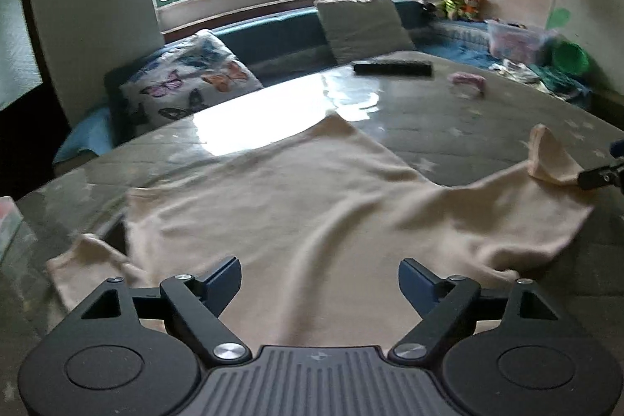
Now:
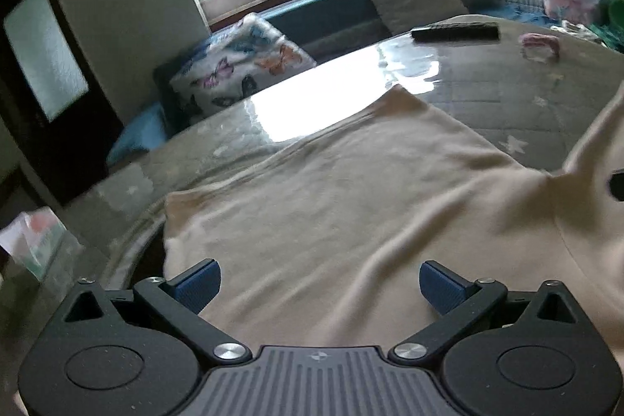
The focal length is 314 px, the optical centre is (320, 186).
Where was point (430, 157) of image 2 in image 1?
[354, 170]
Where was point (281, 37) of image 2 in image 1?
[231, 55]
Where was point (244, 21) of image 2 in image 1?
[197, 36]
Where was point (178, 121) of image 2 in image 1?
[123, 127]
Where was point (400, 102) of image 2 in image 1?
[335, 126]
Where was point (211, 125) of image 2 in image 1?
[166, 134]
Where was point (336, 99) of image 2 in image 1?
[280, 120]
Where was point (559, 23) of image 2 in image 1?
[501, 62]
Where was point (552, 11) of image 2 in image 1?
[496, 50]
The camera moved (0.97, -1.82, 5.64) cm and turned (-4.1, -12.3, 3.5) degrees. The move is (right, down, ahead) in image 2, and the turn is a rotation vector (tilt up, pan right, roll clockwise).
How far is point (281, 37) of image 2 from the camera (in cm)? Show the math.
In image 1: (231, 55)
Lens distortion: too large to triangulate
Estimated depth ~ 150.0 cm
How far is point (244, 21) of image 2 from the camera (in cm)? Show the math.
In image 1: (197, 36)
Lens distortion: too large to triangulate
Estimated depth ~ 148.0 cm
